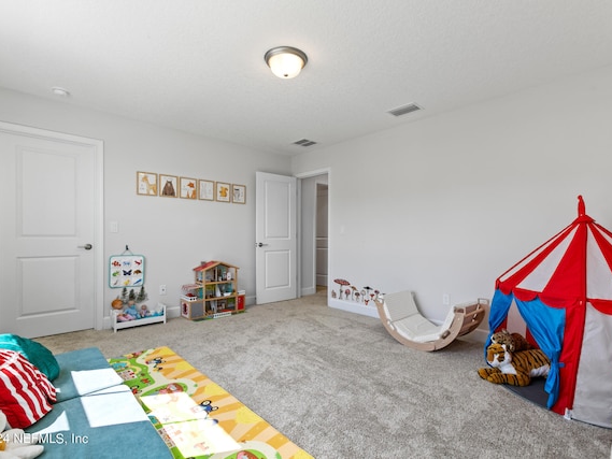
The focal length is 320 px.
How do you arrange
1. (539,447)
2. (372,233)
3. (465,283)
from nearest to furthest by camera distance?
(539,447), (465,283), (372,233)

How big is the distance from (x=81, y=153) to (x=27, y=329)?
6.23ft

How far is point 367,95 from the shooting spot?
313 centimetres

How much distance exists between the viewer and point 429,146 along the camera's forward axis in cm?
369

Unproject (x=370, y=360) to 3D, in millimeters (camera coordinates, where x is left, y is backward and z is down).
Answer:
(-556, -2727, 1125)

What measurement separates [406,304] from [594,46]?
271 cm

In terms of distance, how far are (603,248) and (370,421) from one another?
72.3 inches

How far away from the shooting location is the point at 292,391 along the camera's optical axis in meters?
2.21

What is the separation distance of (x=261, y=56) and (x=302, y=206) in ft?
11.0

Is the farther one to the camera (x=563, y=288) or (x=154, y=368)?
(x=154, y=368)

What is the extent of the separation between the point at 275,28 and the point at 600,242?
258cm

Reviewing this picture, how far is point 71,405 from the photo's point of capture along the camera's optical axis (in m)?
1.47

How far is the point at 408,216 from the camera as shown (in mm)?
3892

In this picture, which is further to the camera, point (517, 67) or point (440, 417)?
point (517, 67)

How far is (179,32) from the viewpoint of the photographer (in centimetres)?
221

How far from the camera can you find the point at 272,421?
1.87 meters

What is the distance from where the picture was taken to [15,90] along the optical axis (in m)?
3.18

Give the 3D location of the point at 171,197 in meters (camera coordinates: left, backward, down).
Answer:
(1.74, -4.20, -0.42)

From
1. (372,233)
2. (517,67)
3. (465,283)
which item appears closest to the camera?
(517,67)

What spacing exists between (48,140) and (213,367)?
115 inches

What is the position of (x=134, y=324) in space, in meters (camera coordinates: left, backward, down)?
(1.95, -3.70, 1.08)

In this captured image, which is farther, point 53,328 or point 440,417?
point 53,328

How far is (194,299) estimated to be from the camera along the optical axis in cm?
413
